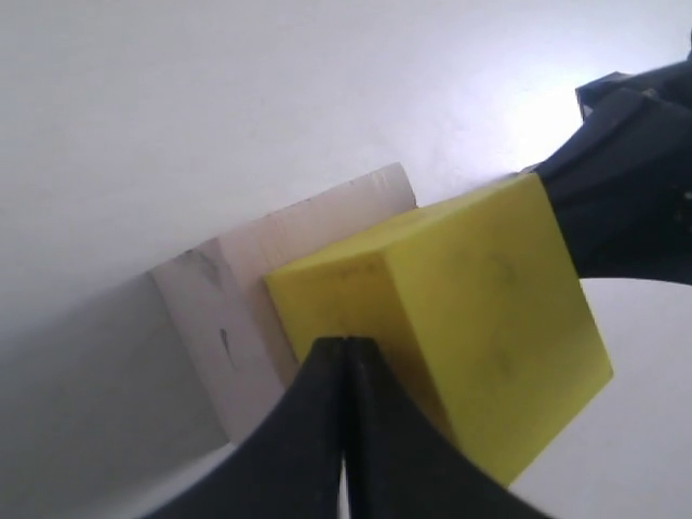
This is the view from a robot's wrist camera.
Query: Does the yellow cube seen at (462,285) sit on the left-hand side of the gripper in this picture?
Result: no
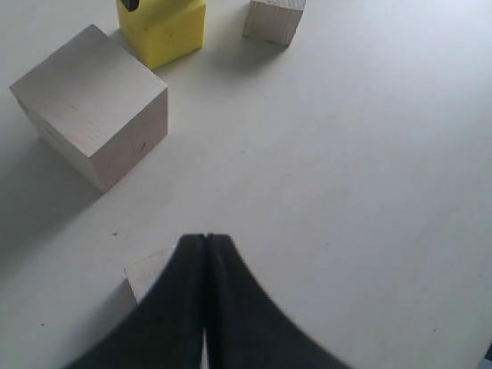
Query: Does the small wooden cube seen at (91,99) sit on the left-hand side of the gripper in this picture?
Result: yes
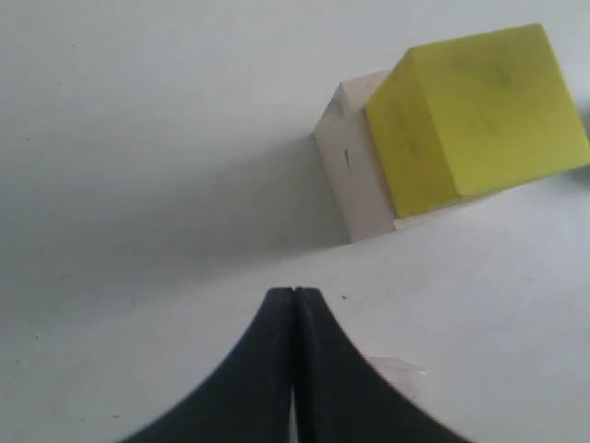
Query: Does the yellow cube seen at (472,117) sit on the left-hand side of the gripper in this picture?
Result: no
